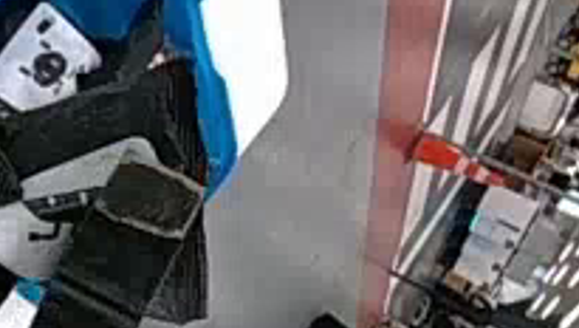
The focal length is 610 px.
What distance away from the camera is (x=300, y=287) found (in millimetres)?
4280

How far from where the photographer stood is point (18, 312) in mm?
531

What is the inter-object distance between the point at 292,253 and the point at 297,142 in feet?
3.188

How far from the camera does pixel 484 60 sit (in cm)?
577.3

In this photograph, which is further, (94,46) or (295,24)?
(295,24)

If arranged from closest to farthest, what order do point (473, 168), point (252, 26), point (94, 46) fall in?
point (94, 46), point (252, 26), point (473, 168)

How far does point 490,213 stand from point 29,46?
839.5 cm

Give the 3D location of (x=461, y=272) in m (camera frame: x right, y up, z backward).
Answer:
(2.308, -1.495, -8.537)

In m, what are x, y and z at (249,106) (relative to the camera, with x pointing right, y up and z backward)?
(-0.049, 0.068, -0.741)

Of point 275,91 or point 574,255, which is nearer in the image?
point 275,91

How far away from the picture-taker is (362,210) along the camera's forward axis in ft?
15.682

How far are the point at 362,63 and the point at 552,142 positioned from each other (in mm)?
6444

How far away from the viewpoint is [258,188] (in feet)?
9.446

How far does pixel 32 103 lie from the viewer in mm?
378

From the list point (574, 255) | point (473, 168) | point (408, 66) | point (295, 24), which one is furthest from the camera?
point (574, 255)

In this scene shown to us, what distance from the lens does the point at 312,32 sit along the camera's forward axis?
2661 mm

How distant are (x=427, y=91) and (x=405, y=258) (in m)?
2.755

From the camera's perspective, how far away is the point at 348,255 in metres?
5.038

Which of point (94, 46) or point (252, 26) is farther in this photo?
point (252, 26)

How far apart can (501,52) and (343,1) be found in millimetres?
3859

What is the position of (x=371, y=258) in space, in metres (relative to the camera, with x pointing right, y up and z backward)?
(0.751, -0.896, -5.811)

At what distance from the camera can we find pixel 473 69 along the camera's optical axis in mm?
5511

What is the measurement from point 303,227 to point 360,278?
2.189m
